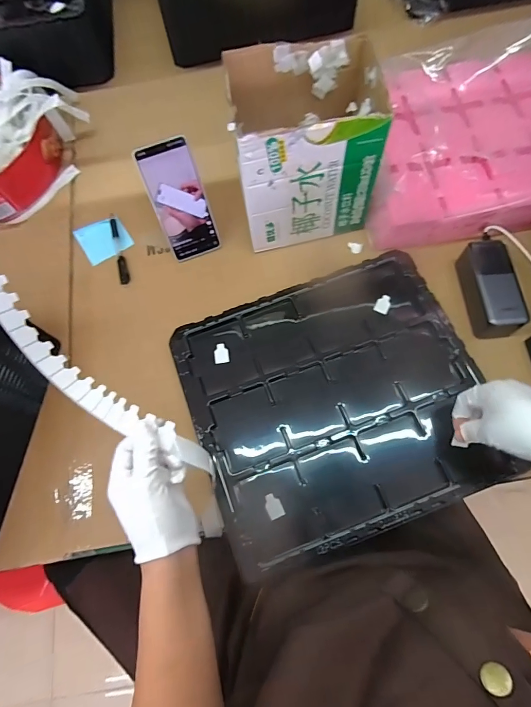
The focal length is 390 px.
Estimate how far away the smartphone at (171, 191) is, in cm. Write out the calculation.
Opposite edges: (157, 143), (198, 256)
Real size parallel to the image plane ≈ 18.1 cm
Size in pixels = √((198 - 157)² + (256 - 143)²) = 120 px
Depth = focal length × real size / size in pixels = 390 × 18.1 / 120 = 58.8 cm
